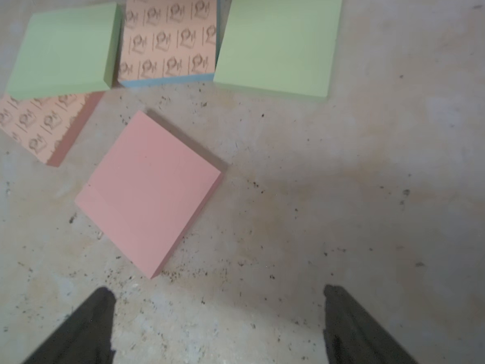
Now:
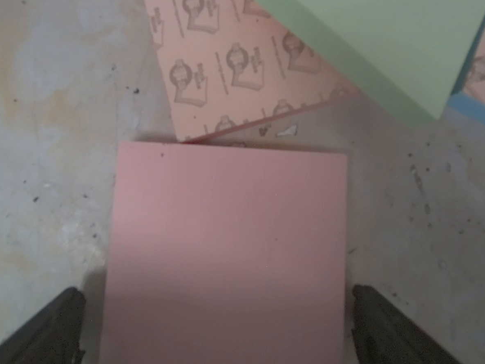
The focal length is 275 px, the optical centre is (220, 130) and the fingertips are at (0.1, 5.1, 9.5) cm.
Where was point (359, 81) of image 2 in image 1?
[83, 90]
